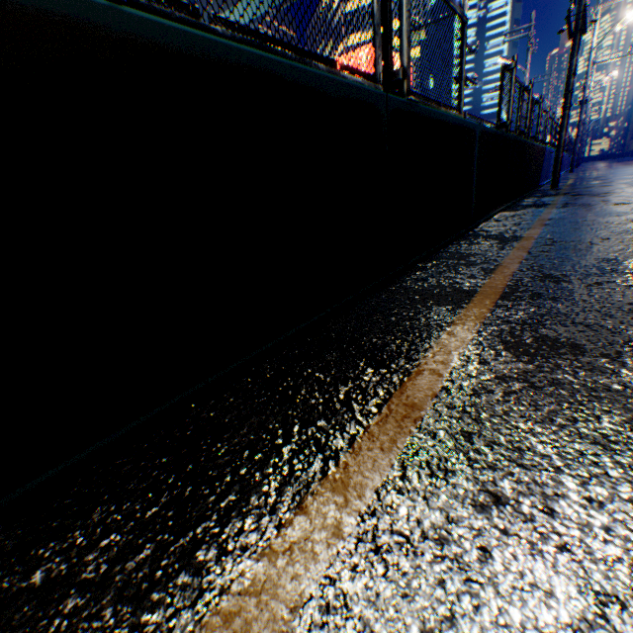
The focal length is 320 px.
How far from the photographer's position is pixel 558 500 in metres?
0.75

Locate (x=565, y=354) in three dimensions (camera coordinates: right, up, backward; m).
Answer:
(1.03, -0.16, -1.31)

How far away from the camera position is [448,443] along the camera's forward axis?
94 cm

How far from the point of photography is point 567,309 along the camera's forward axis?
171 cm

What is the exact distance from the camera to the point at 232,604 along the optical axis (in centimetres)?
63

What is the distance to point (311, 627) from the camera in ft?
1.90

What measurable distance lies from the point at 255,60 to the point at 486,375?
5.52 feet

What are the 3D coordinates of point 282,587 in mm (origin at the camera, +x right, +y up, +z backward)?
(-69, -552, -644)

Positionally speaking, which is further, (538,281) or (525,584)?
(538,281)

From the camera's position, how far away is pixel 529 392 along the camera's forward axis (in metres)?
1.12

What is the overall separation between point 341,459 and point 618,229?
423cm

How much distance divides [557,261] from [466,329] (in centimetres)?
159

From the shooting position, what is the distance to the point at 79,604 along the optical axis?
66 centimetres

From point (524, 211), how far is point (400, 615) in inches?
265

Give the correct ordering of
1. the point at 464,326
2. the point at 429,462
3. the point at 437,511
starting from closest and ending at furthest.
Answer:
the point at 437,511 < the point at 429,462 < the point at 464,326

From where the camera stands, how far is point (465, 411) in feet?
3.48

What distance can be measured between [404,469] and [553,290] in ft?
5.82

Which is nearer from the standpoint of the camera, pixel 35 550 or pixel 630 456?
pixel 35 550

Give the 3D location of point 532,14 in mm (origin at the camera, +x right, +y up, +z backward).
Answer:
(13891, 19422, -20344)

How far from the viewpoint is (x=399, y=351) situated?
149cm

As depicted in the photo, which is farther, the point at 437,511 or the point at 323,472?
the point at 323,472

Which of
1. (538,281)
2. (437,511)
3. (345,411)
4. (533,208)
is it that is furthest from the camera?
(533,208)

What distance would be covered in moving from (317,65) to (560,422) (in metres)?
2.37
